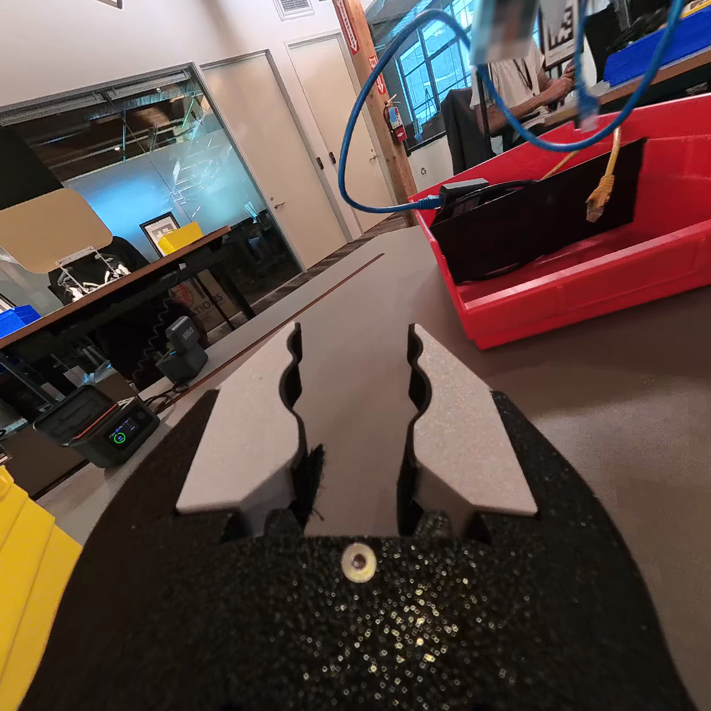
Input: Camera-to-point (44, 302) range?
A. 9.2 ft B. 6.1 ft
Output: A
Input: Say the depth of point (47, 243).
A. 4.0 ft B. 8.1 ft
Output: A
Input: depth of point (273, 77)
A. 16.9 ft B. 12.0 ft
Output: B
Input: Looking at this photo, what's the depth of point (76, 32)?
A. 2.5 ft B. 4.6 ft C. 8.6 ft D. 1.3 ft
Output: C
